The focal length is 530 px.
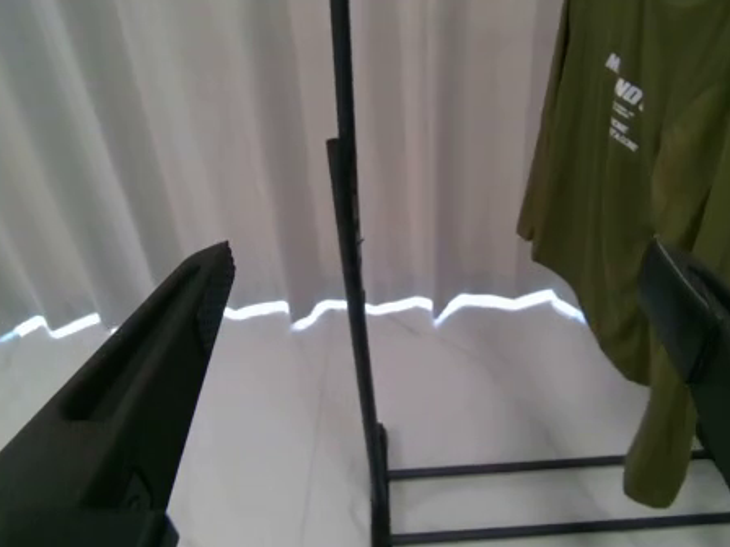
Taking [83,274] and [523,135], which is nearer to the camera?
[523,135]

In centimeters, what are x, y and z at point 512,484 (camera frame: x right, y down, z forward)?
(29.8, 42.6, 105.2)

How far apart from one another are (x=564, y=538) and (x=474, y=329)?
62.0 centimetres

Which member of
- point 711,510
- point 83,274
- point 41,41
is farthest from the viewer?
point 83,274

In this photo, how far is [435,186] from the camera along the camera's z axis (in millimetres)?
1369

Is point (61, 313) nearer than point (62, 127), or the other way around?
point (62, 127)

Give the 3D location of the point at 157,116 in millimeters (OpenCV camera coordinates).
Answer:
(-496, -377, 1294)

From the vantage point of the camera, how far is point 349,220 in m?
0.668

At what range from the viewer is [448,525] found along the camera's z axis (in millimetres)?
996

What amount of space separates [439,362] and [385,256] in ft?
1.118

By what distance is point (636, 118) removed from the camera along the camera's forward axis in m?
0.586

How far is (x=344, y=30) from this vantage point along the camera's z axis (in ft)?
1.832

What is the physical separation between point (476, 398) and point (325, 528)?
463 mm

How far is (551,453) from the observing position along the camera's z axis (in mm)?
1118

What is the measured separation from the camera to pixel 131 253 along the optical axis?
147.4 centimetres

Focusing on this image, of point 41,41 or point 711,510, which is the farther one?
point 41,41

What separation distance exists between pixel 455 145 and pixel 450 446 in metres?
0.723

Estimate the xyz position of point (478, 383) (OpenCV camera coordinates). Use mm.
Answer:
(283, 274, 1305)

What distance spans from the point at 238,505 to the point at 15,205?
3.135 feet

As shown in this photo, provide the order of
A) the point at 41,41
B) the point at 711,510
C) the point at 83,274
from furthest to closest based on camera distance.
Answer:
the point at 83,274 → the point at 41,41 → the point at 711,510

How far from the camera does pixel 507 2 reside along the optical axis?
114.4 cm

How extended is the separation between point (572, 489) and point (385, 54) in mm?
1026

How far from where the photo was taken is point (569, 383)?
1.282 meters
